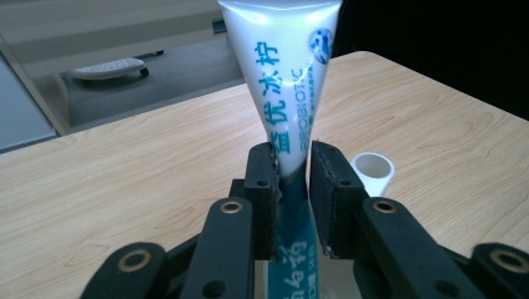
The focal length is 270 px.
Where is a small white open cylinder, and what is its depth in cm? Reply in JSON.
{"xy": [373, 170], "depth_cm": 15.3}
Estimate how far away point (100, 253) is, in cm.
21.8
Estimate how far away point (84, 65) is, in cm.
115.5
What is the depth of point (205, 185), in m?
0.27
